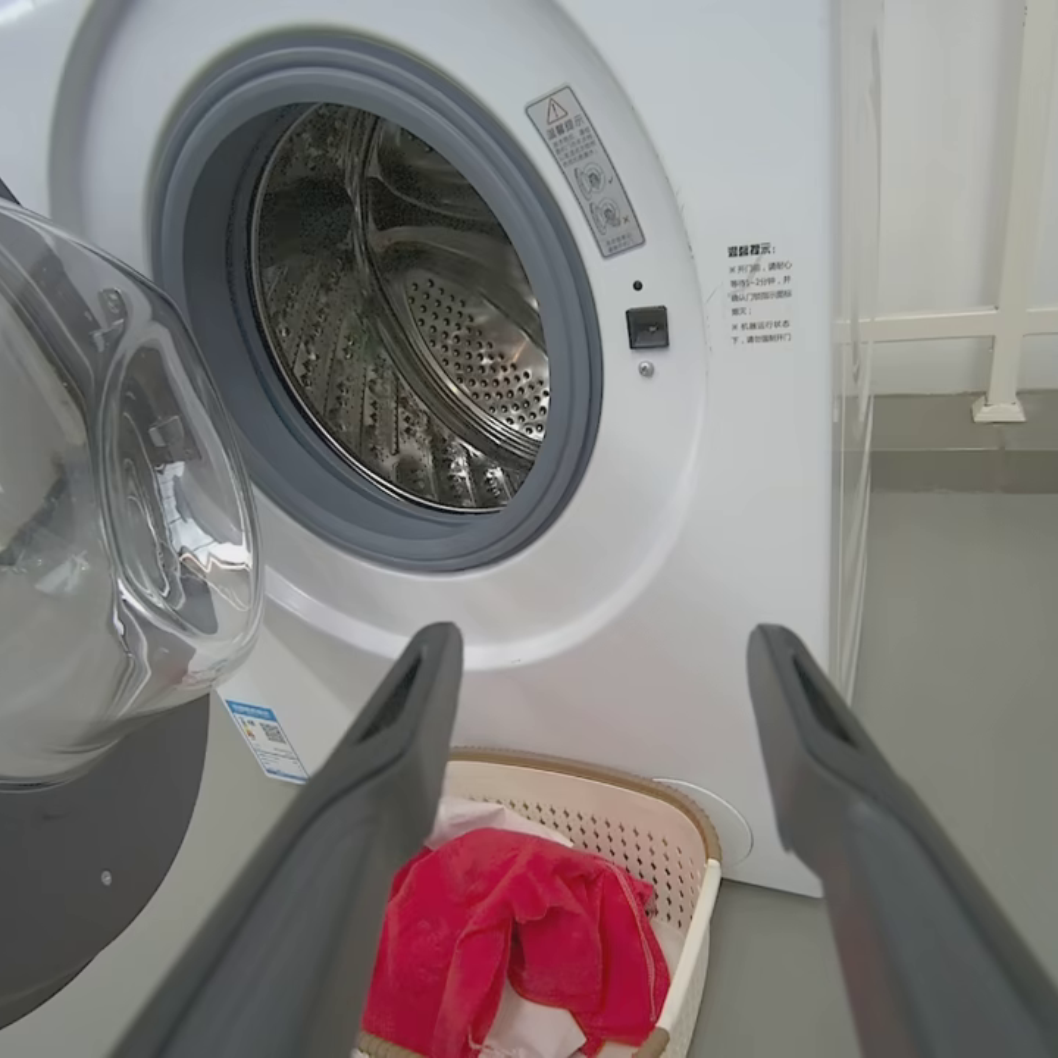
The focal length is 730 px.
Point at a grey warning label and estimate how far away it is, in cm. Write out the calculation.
Location: (559, 115)
Edge pixels: (547, 96), (628, 249)
Size in pixels = √((628 − 547)² + (249 − 96)²) = 173 px
True size ≈ 8.2 cm
Depth = focal length × true size ÷ size in pixels = 730 × 8.2 ÷ 173 = 34.6 cm
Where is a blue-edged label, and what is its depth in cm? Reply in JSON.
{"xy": [259, 725], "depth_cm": 72.7}
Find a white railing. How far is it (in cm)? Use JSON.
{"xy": [1002, 321], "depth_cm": 105.1}
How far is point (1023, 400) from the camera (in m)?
1.17
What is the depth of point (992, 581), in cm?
89.7
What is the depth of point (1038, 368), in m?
1.18
